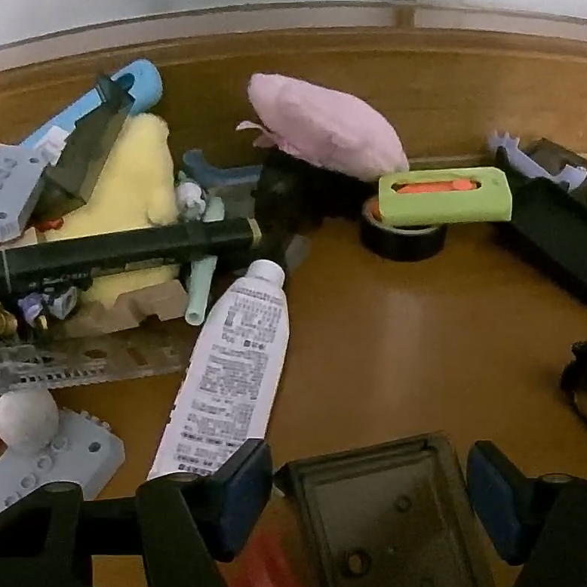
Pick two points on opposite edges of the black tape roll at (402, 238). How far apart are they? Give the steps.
True size: about 4.5 cm
Edge pixels: (359, 222), (440, 251)
Apparent size = sqrt((440 - 359)^2 + (251 - 222)^2) = 86 px
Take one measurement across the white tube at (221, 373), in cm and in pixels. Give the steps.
True size: about 3.7 cm
Edge pixels: (189, 362), (275, 393)
Apparent size = sqrt((275 - 189)^2 + (393 - 362)^2) = 91 px
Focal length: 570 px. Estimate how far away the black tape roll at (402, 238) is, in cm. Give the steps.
Distance = focal length * true size / apparent size = 570 * 4.5 / 86 = 29.8 cm
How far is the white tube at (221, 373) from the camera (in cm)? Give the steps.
Distance = focal length * true size / apparent size = 570 * 3.7 / 91 = 23.2 cm
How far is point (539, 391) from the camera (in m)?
0.237
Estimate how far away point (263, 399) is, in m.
0.215
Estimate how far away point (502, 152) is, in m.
0.368
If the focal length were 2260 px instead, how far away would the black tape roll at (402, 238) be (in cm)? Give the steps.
Distance = focal length * true size / apparent size = 2260 * 4.5 / 86 = 118.3 cm
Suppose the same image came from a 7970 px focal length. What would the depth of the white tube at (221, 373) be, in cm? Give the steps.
Distance = focal length * true size / apparent size = 7970 * 3.7 / 91 = 324.1 cm
